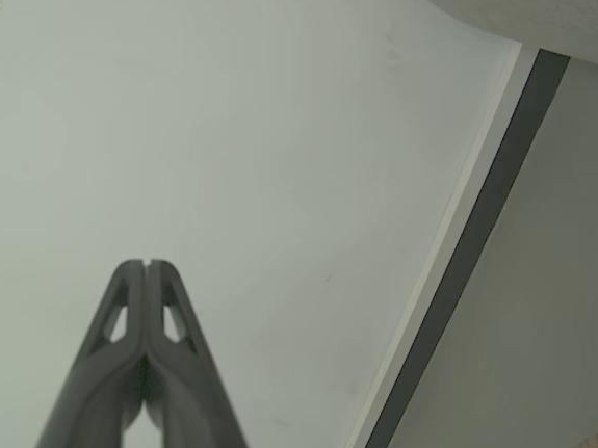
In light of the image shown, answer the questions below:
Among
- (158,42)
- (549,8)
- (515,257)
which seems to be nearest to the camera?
(549,8)

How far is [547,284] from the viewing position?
67.0 centimetres

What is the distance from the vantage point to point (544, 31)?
319mm

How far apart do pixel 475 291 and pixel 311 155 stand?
318mm

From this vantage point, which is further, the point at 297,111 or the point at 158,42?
the point at 297,111

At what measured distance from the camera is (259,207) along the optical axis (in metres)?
0.627

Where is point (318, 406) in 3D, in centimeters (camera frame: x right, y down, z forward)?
(2.9, 28.5, 81.5)

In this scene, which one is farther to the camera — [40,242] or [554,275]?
[554,275]

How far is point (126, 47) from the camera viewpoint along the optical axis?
49.9 centimetres

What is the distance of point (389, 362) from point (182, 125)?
1.568 ft

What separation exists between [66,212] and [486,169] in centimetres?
50.5

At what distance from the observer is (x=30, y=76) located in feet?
1.569

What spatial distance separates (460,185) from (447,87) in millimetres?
127

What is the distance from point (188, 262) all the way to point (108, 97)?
0.749 ft

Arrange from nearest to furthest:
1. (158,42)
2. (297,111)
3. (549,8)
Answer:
(549,8) → (158,42) → (297,111)

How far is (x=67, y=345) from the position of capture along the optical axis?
63.5 centimetres

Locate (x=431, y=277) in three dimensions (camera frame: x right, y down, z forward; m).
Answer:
(0.170, 0.072, 0.748)

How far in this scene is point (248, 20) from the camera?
20.77 inches

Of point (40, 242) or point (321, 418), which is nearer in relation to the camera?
point (40, 242)

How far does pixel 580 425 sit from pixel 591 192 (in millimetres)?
246

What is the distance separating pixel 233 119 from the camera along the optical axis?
0.568 m

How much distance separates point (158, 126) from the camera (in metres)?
0.545

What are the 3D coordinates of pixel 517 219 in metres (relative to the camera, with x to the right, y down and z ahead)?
(0.261, -0.004, 0.718)
